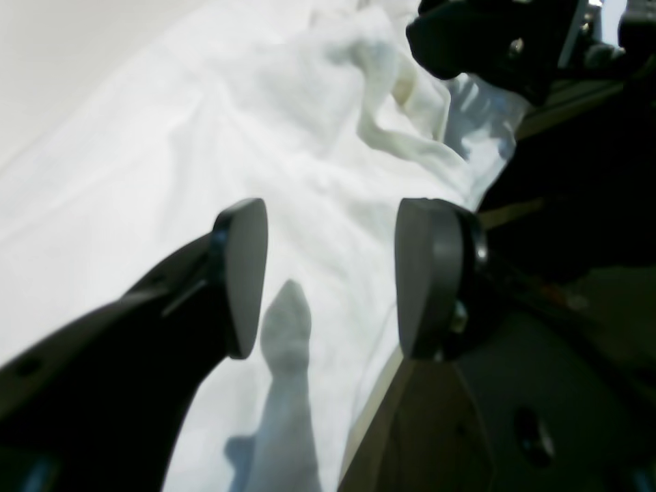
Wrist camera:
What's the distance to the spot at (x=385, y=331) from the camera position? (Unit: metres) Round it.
approximately 0.22 meters
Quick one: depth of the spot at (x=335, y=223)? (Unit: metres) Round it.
approximately 0.22 meters
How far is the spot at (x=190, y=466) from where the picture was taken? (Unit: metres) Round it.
approximately 0.17 meters
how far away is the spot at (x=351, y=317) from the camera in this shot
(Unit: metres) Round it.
approximately 0.22 meters
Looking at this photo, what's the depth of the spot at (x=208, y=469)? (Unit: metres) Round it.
approximately 0.17 meters
